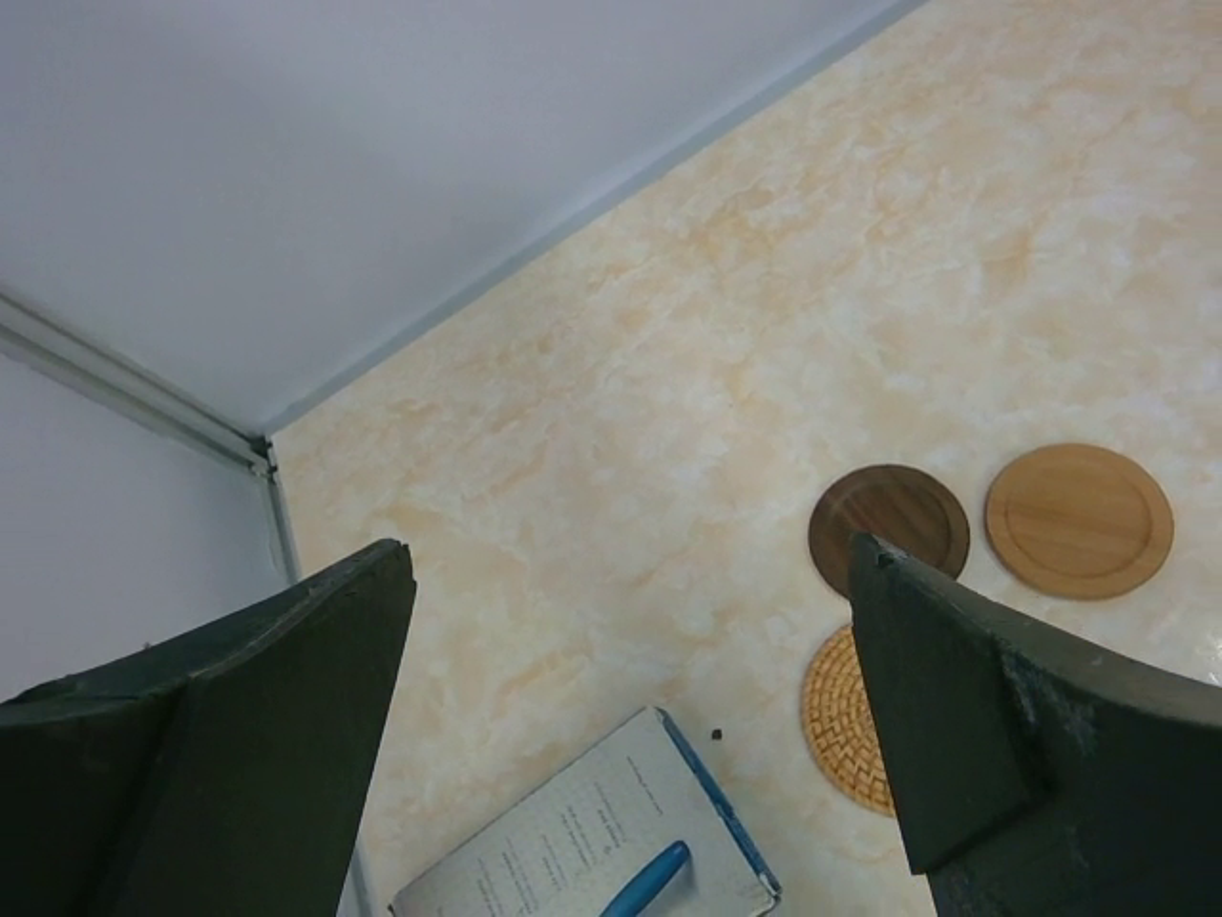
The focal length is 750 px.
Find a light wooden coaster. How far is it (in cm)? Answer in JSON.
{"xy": [1079, 524], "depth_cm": 40.4}
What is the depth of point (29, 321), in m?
0.525
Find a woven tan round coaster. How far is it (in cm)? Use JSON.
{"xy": [837, 725], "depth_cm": 40.4}
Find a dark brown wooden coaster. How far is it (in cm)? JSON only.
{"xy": [898, 505], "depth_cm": 44.3}
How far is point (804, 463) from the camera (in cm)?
48.0
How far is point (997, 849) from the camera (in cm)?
8.6
